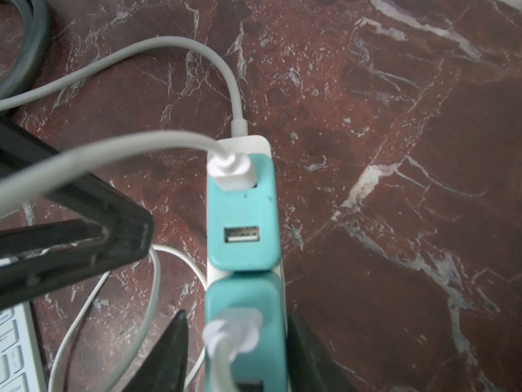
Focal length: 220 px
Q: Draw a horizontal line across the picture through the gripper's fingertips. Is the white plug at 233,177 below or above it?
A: above
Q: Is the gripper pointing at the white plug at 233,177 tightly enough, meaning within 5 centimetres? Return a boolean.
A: false
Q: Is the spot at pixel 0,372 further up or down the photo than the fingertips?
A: down
